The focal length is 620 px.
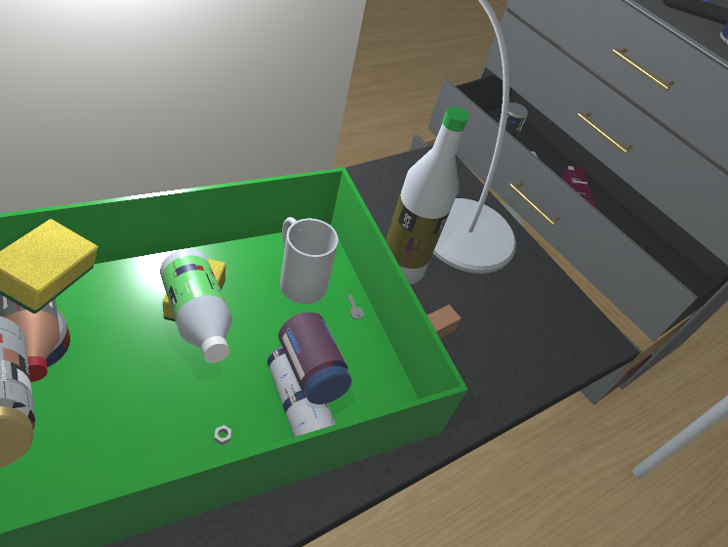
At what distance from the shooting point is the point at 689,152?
131.6cm

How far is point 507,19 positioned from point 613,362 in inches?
38.58

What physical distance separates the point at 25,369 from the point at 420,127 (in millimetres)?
1883

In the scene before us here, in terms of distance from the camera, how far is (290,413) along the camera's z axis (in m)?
0.767

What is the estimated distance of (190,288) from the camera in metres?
0.756

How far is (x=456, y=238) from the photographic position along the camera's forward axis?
3.450 feet

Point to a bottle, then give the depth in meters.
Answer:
[197,303], 0.737 meters

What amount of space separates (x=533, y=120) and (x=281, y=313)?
121.0cm

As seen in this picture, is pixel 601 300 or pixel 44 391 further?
pixel 601 300

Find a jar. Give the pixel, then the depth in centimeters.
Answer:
(314, 357), 73.1 centimeters

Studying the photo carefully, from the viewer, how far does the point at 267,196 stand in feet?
3.055

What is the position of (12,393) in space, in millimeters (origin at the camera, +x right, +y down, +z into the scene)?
(-329, 112, 583)

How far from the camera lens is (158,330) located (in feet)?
2.783

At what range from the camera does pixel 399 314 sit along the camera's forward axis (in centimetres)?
86.2

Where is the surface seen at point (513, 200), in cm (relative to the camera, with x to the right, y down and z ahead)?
(37.7, -18.3, 156.9)

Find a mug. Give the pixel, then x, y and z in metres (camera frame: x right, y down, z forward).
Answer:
(304, 269), at (-0.082, -0.006, 0.863)

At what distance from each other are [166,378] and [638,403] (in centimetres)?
135.6

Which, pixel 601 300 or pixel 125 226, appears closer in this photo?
pixel 125 226

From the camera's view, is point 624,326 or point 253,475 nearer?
point 253,475

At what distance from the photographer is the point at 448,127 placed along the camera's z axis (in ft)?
2.587
